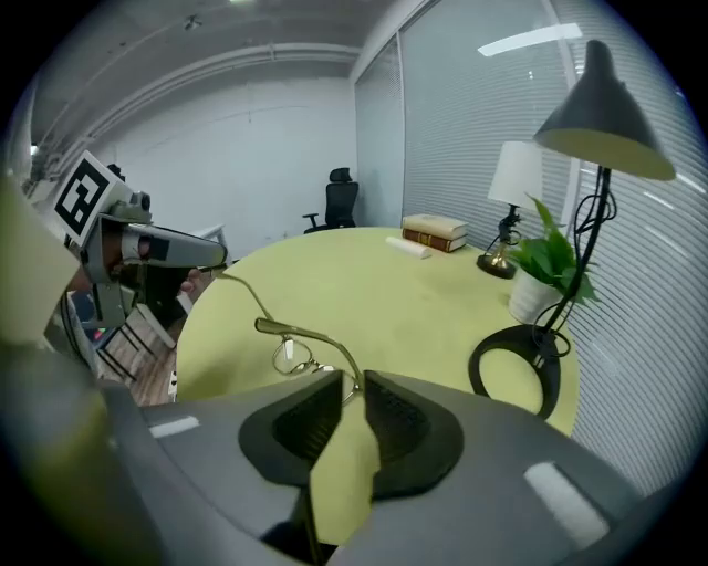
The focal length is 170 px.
From the viewpoint of this photo, the spot at pixel (368, 253) is 559 mm away.
From the lens, the spot at pixel (378, 358) is about 220 mm away.
The actual distance between the spot at pixel (268, 300) and the spot at pixel (368, 253) is close to 350 mm.
The spot at pixel (229, 386) is at a depth of 174 mm.
From the look of it, the spot at pixel (438, 165) is 843 mm from the camera.
